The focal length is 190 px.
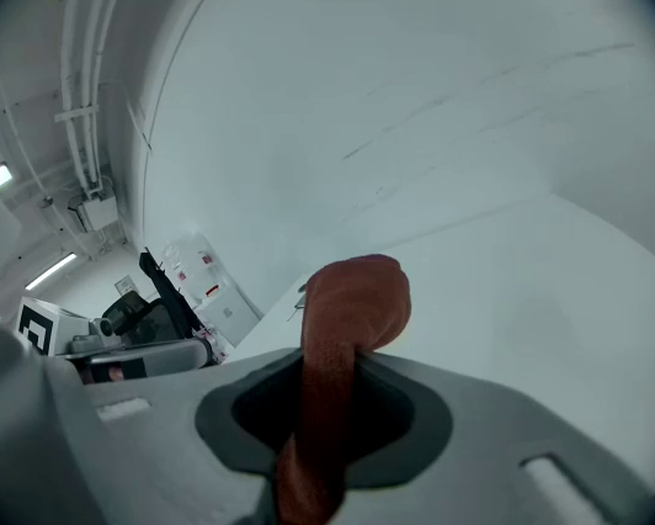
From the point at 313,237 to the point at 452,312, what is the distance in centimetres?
57.9

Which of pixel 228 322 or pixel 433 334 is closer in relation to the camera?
pixel 433 334

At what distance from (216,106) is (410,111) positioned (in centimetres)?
82.3

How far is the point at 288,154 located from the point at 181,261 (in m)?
1.09

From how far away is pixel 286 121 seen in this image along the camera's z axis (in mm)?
542

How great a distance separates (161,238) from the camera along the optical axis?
173.9 centimetres

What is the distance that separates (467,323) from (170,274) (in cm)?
276.1

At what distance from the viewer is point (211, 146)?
0.74 m

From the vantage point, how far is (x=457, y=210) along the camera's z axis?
1.508 feet

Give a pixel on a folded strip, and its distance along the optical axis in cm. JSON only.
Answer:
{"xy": [347, 307], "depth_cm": 10.0}

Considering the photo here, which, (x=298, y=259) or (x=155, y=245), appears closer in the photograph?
(x=298, y=259)

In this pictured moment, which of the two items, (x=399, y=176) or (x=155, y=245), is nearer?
(x=399, y=176)

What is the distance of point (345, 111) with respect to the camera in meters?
0.46

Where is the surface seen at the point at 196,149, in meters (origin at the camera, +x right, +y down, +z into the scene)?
(-0.723, -0.626, 0.800)

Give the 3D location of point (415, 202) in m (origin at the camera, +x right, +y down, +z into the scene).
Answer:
(0.261, -0.175, 0.508)

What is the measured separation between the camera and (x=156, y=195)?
131.0cm

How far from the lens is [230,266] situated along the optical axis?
47.42 inches

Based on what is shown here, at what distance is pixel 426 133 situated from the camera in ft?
1.31
